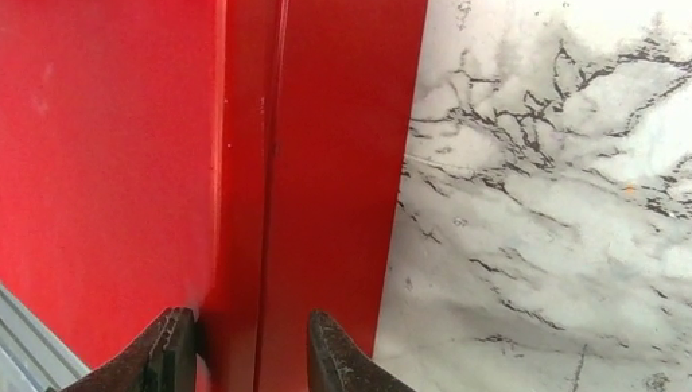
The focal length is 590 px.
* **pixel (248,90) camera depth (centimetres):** 12.1
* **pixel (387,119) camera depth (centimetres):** 16.4
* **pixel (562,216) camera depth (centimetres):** 14.9
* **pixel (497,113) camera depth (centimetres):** 15.7
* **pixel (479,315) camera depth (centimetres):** 16.6
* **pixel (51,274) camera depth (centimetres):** 19.5
